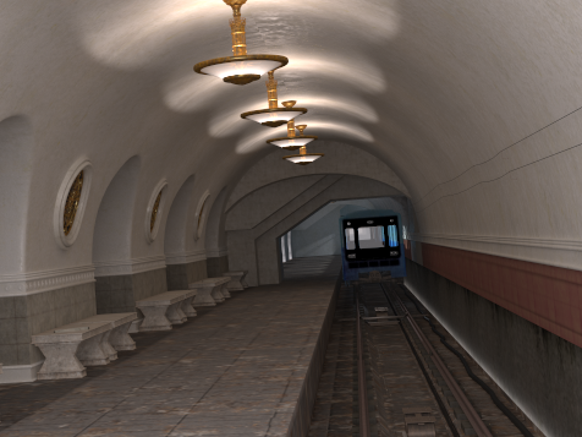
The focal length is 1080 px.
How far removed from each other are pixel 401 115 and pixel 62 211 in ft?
22.7

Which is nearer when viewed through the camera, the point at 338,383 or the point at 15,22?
the point at 15,22

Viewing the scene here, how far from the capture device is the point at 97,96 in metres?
12.7

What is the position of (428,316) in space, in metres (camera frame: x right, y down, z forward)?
(3.67, 2.62, 30.02)

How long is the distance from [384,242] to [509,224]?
2505 cm

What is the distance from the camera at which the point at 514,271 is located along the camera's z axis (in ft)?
43.8

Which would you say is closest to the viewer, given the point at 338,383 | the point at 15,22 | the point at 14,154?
the point at 15,22

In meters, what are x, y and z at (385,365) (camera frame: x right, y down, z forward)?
(1.76, 2.76, 20.96)

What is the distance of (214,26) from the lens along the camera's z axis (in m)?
12.8

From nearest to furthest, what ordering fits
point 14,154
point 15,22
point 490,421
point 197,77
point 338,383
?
point 15,22
point 14,154
point 490,421
point 197,77
point 338,383

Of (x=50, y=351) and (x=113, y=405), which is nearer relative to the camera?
(x=113, y=405)

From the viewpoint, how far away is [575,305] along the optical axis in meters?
9.81

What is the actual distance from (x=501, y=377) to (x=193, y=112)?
6354 millimetres

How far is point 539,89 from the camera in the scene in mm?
8843

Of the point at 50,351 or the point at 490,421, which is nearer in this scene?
the point at 50,351

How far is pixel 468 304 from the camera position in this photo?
796 inches

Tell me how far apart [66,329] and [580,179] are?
6373 millimetres

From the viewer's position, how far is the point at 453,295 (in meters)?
23.4

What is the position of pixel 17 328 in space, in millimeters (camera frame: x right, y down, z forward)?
(-3108, 1259, 12180)

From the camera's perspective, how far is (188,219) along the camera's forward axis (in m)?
24.4

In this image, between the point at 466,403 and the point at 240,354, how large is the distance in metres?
2.88

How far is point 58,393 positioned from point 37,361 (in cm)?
155

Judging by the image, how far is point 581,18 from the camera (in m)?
6.71
